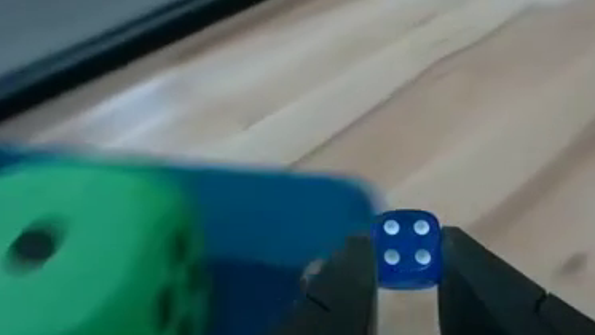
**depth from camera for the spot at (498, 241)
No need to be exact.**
26 centimetres

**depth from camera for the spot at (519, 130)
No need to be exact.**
30 centimetres

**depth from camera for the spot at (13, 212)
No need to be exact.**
20 centimetres

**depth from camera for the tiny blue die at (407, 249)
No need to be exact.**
10 centimetres

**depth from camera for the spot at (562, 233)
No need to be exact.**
26 centimetres

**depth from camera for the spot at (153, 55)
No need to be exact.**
36 centimetres

